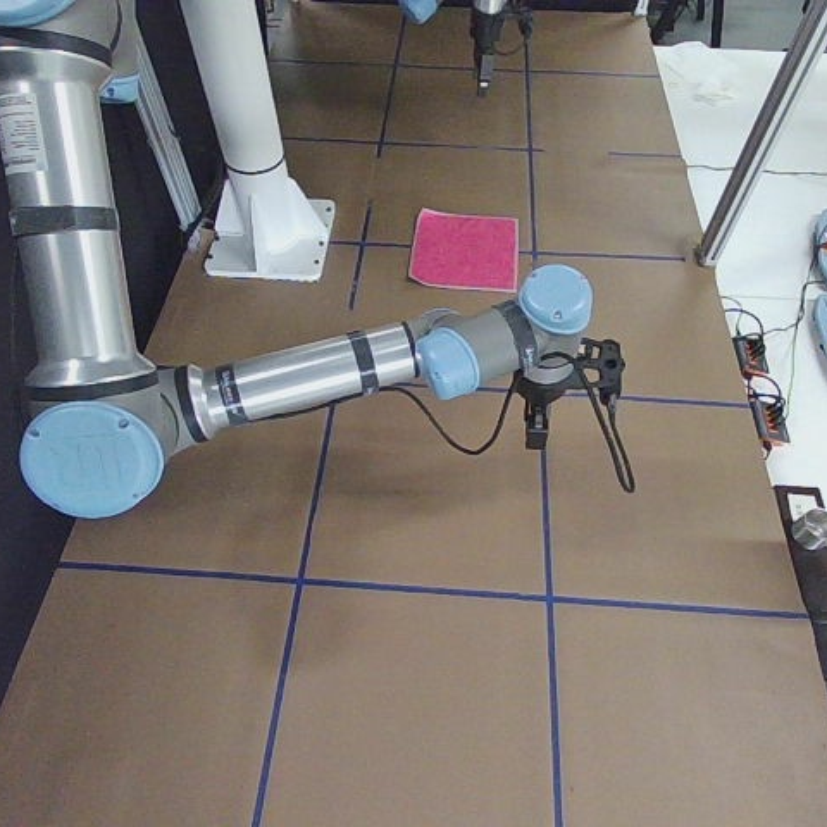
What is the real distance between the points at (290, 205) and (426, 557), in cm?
81.3
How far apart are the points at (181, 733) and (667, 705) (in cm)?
69.2
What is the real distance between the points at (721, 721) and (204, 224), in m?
1.368
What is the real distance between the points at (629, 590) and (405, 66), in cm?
166.8
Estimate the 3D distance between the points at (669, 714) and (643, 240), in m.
1.028
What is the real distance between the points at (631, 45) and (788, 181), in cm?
67.1
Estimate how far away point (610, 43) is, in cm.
203.9
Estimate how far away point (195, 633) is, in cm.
97.4
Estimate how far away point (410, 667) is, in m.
0.946
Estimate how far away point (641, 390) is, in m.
1.240
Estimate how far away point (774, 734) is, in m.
0.892
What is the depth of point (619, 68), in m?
1.946
